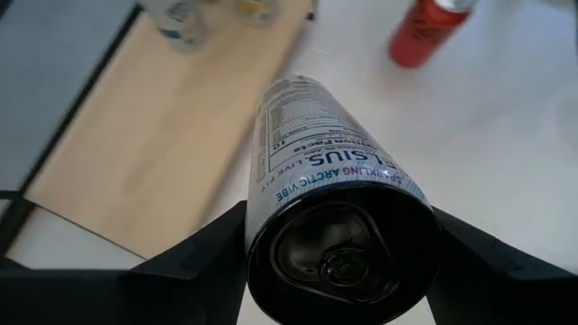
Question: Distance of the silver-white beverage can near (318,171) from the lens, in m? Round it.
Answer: 0.08 m

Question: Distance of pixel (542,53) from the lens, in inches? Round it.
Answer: 18 in

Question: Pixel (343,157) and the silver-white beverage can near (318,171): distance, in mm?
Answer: 9 mm

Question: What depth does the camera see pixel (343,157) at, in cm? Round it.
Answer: 8 cm

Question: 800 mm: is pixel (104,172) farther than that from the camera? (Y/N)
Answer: N

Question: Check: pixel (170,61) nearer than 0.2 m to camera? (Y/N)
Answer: N

